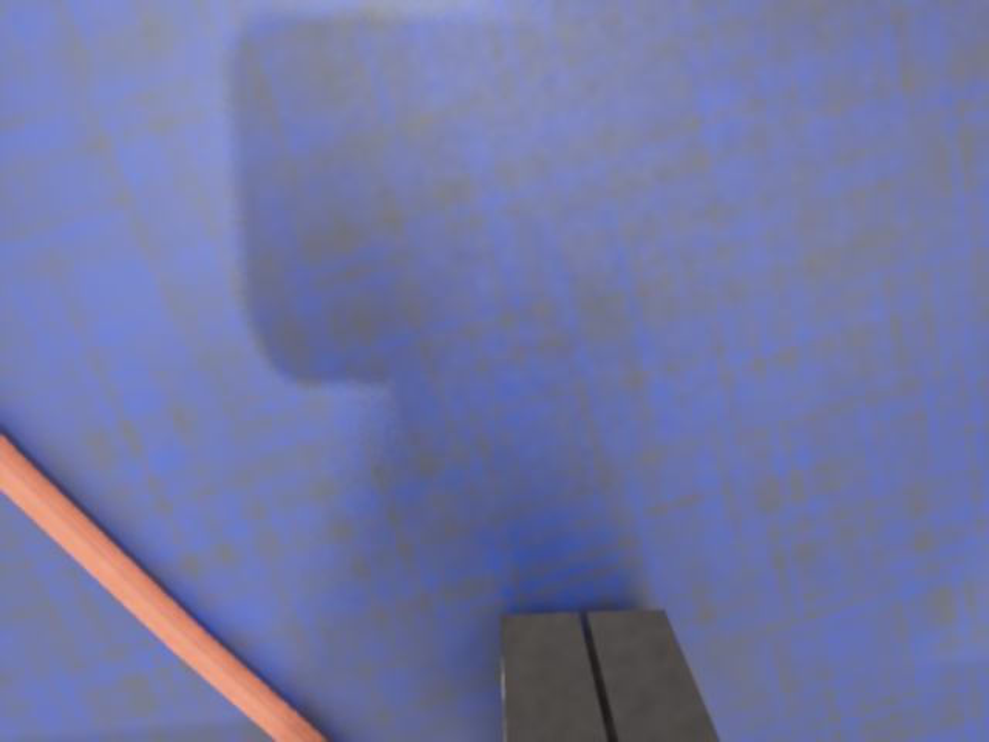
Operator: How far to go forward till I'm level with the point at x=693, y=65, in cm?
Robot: Moving straight along its axis, the tool tip reaches the level of the point at x=693, y=65 after 0.7 centimeters.
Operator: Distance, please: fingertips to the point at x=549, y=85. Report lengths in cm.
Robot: The straight-line distance between the gripper tips and the point at x=549, y=85 is 6.6 centimeters.
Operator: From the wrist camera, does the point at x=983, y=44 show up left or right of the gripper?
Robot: To reach the point at x=983, y=44, the hand has to go right.
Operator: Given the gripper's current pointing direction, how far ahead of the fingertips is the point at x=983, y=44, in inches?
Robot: Along where the gripper points, the separation between its tips and the point at x=983, y=44 is 0.4 inches.
